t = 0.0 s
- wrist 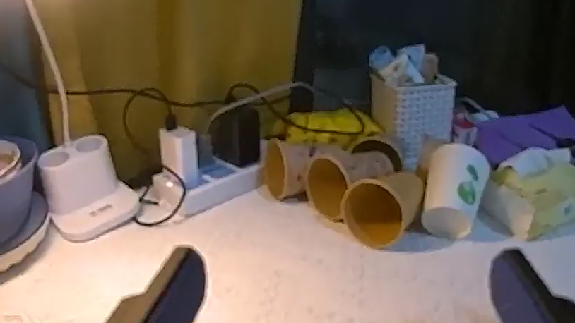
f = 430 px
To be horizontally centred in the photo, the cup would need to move left.
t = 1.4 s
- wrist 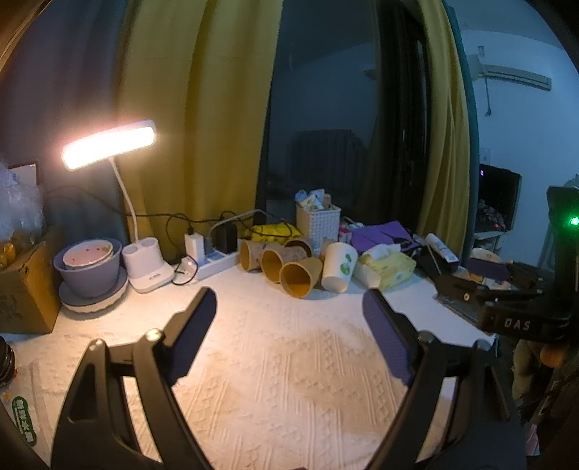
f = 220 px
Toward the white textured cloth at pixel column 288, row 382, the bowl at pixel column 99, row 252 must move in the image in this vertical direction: down.
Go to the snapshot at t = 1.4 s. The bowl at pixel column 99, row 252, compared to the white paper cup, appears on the left side in the image.
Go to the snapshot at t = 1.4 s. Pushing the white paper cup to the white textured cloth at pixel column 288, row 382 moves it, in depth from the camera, closer
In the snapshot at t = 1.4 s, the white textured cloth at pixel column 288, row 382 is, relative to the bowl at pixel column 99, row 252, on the right.
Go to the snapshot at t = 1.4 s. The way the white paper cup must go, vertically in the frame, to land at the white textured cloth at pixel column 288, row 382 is down.
